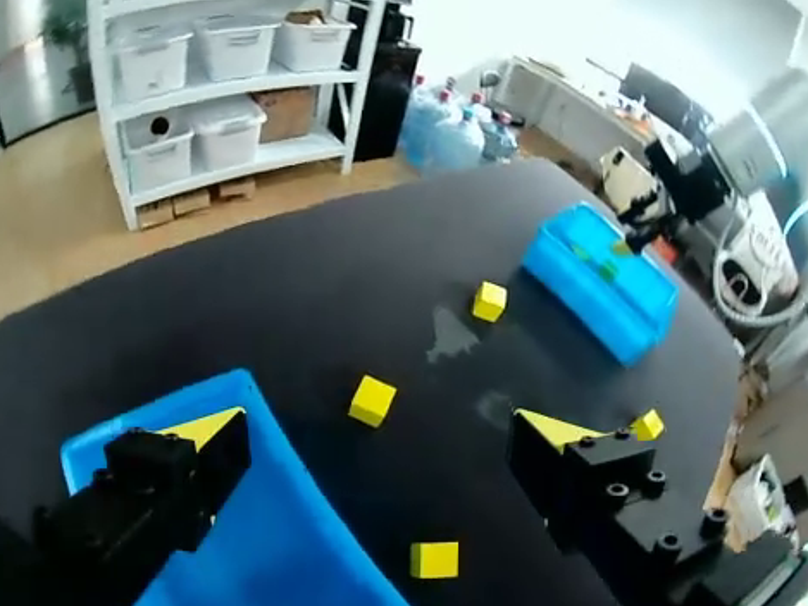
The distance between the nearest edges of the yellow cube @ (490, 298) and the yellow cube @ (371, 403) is 15.0 cm.
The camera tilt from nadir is 41 degrees.
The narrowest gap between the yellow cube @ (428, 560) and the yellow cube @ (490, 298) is 25.0 cm.
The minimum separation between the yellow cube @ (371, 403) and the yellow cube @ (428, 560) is 10.9 cm.
